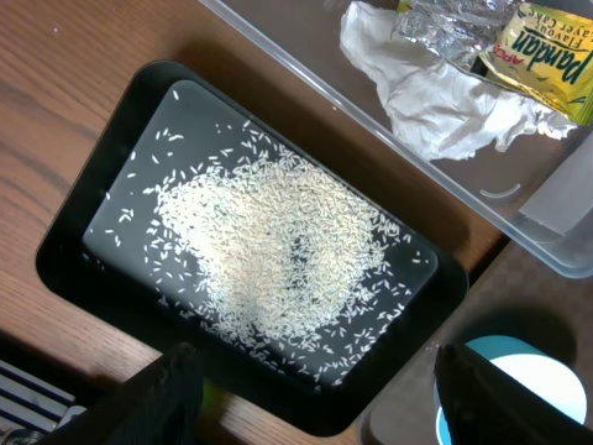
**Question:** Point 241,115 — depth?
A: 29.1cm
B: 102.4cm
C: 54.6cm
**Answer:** A

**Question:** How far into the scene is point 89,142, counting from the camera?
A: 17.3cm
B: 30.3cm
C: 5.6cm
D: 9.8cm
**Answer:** B

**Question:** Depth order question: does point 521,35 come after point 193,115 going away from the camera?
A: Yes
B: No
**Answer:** B

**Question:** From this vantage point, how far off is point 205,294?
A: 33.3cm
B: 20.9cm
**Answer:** A

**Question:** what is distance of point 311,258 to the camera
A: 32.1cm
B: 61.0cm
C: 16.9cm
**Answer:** A

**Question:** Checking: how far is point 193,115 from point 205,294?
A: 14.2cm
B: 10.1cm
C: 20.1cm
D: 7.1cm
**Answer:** A

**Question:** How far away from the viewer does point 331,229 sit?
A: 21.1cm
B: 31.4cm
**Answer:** B

